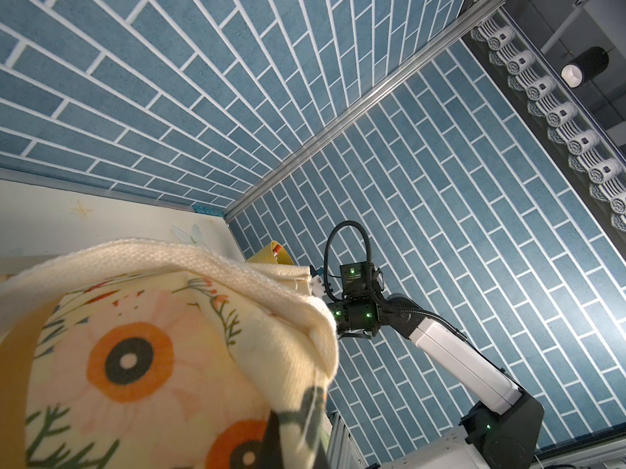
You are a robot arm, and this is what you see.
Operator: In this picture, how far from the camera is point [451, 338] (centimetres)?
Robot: 46.3 centimetres
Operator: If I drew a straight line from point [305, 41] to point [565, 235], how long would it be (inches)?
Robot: 30.0 inches
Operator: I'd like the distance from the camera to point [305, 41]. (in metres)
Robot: 0.495 metres
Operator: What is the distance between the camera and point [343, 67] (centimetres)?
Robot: 62.9 centimetres
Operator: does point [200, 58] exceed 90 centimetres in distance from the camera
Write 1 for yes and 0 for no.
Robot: 0
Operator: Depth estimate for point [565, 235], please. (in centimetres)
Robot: 72.1 centimetres
